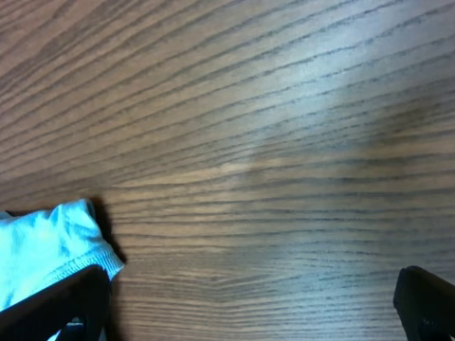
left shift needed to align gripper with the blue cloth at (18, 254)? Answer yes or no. Yes
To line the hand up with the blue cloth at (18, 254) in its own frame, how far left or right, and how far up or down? Left: 6.2 inches, down: 2.6 inches
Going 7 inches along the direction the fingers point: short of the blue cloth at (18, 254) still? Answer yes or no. No
